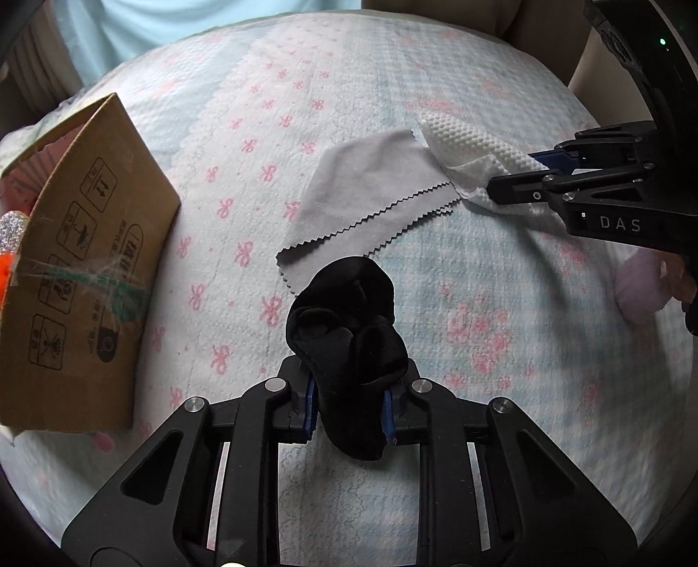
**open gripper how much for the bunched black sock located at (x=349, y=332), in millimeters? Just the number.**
34

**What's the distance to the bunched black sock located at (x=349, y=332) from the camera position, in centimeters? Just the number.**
8.9

